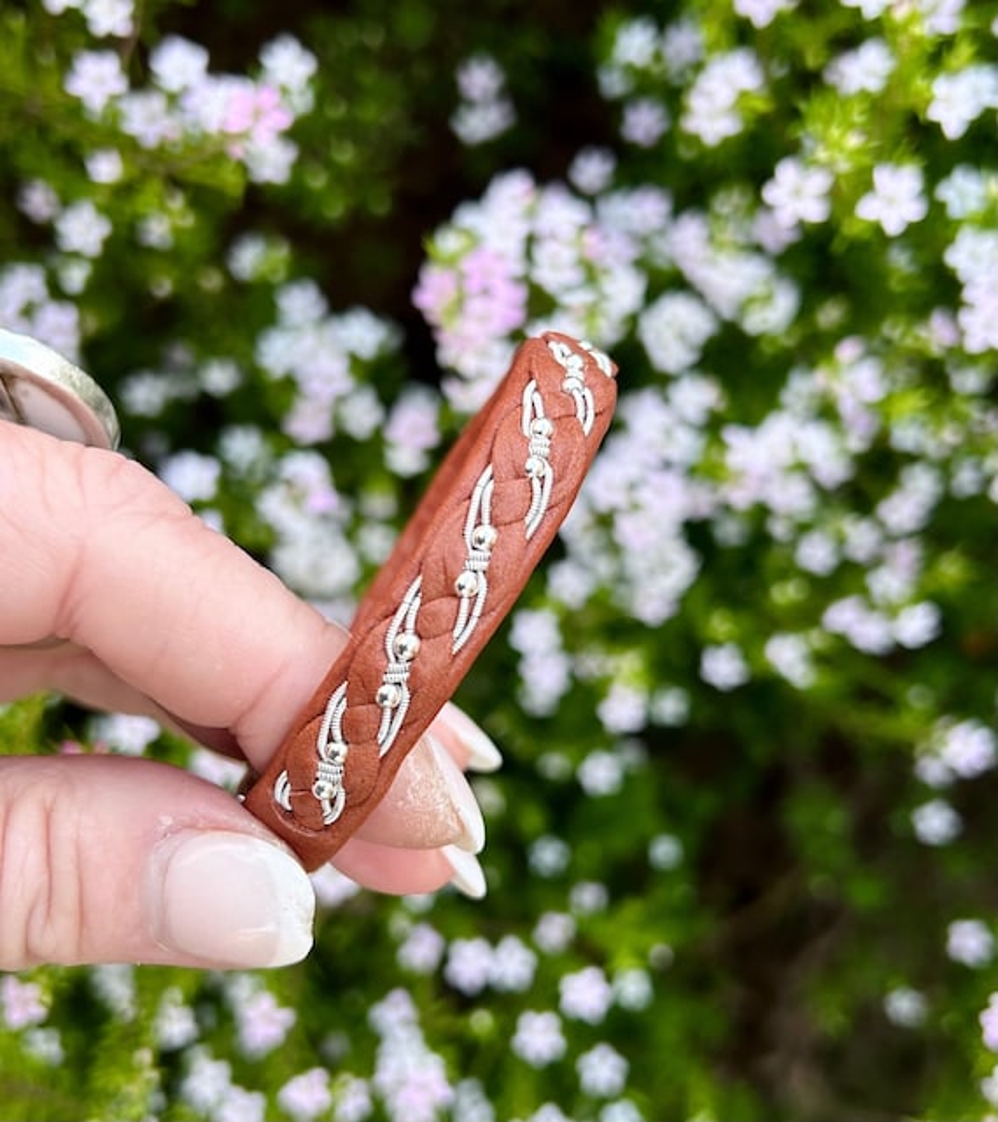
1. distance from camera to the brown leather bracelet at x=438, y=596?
around 17.9 centimeters
